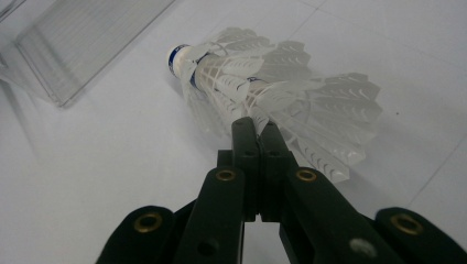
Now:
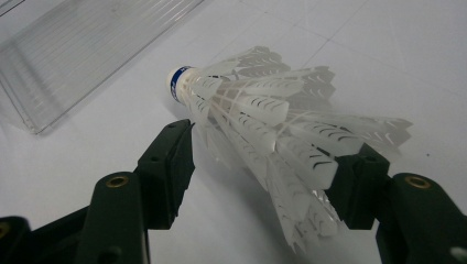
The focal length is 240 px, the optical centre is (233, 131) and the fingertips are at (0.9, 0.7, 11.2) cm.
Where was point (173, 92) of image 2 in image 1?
[171, 69]
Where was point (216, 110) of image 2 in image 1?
[204, 86]
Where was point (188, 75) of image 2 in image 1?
[181, 55]
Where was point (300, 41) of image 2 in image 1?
[290, 11]
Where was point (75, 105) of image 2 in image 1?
[90, 80]
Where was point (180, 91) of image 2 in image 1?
[176, 69]
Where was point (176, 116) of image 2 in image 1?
[175, 89]
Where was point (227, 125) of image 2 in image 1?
[212, 100]
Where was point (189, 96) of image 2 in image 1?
[182, 75]
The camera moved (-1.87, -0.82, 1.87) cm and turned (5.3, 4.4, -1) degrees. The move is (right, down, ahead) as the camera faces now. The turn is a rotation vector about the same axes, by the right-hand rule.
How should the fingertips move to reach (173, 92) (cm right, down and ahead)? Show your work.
Same point in image 1: (171, 69)
Lens distortion: small
Without the rotation = (171, 69) rotated by (-5.3, -4.4, 1) degrees = (153, 90)
Shift in x = 153 - 173 = -20 px
Pixels from centre = 153 - 233 = -80 px
Depth = (focal length * move right - pixels from centre * move ahead) / shift = (240 * (-1.87) - (-80) * 1.87) / (-20) = (-448.8 - (-149.6)) / (-20) = -299.2 / (-20) = 15.0 cm
Right of the camera = (x - centre x) * depth / focal length = (173 - 233) * 15.0 / 240 = -3.8 cm
Down from the camera = (y - centre y) * depth / focal length = (92 - 131) * 15.0 / 240 = -2.4 cm
From the fingertips = (right, down, depth) - fingertips = (-3.8, -2.4, 15.0) - (0.9, 0.7, 11.2) = (-4.7, -3.1, 3.8) cm
Would the fingertips close on that exact spot? no
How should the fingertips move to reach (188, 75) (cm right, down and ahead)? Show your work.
Same point in image 1: (181, 55)
Lens distortion: small
Without the rotation = (181, 55) rotated by (-5.3, -4.4, 1) degrees = (164, 77)
Shift in x = 164 - 188 = -24 px
Pixels from centre = 164 - 233 = -69 px
Depth = (focal length * move right - pixels from centre * move ahead) / shift = (240 * (-1.87) - (-69) * 1.87) / (-24) = (-448.8 - (-129.03)) / (-24) = -319.77 / (-24) = 13.3 cm
Right of the camera = (x - centre x) * depth / focal length = (188 - 233) * 13.3 / 240 = -2.5 cm
Down from the camera = (y - centre y) * depth / focal length = (75 - 131) * 13.3 / 240 = -3.1 cm
From the fingertips = (right, down, depth) - fingertips = (-2.5, -3.1, 13.3) - (0.9, 0.7, 11.2) = (-3.4, -3.8, 2.1) cm
Would the fingertips close on that exact spot? no
